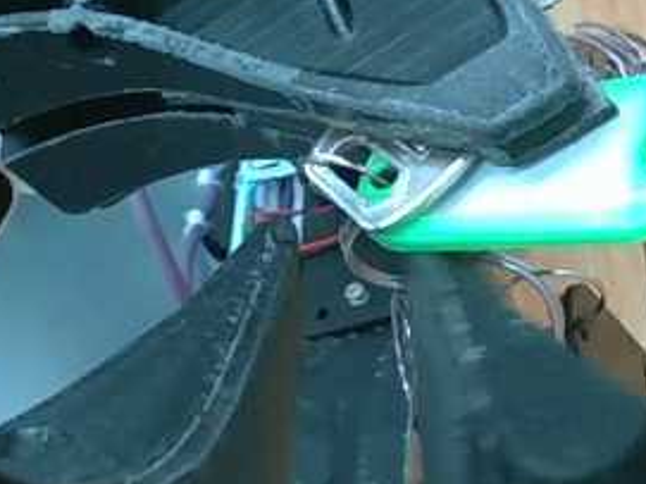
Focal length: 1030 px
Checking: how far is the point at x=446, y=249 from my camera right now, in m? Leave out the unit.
0.130
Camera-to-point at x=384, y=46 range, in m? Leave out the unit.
0.137
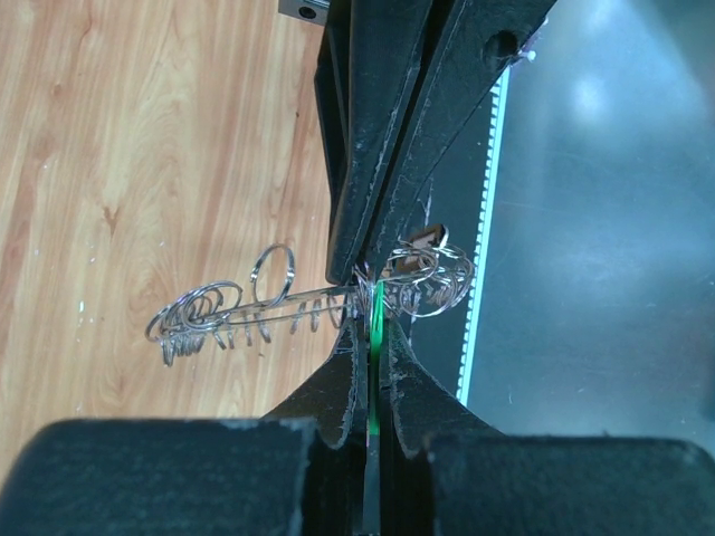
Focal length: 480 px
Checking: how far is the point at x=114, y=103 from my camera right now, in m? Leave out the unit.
0.408
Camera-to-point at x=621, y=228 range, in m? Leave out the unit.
0.508
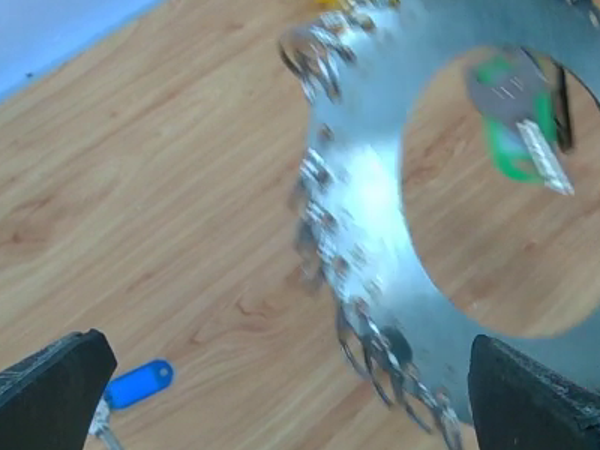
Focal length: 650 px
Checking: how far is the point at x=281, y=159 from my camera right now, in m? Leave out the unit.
0.536
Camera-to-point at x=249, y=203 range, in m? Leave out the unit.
0.511
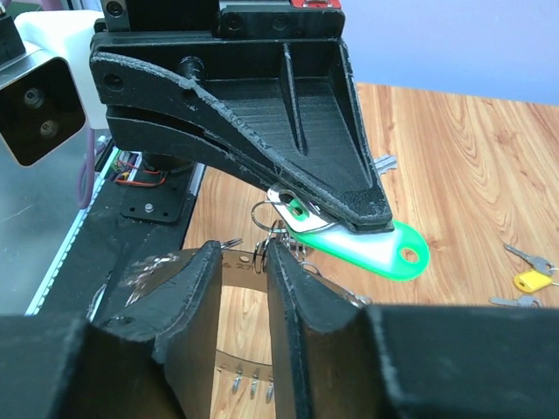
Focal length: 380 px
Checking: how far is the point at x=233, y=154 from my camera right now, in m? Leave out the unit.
0.147
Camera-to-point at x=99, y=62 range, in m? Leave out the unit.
0.132
